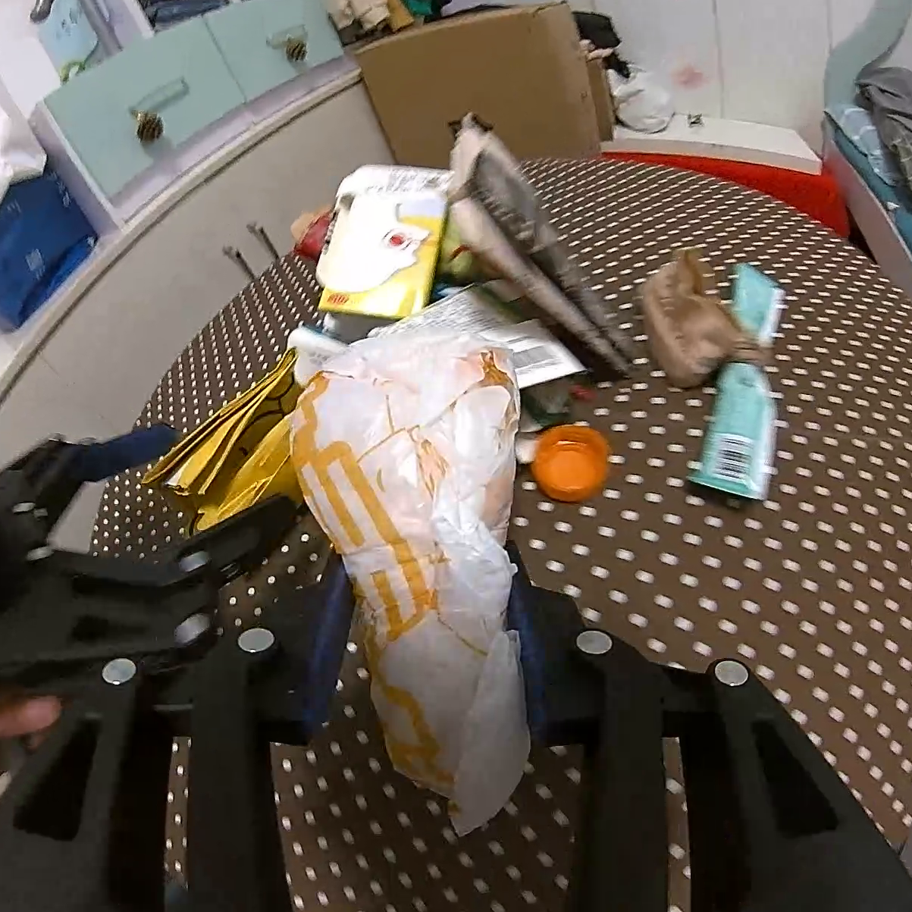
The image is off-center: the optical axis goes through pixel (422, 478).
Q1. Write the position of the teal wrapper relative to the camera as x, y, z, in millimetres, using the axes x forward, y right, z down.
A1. (160, 126, 4)

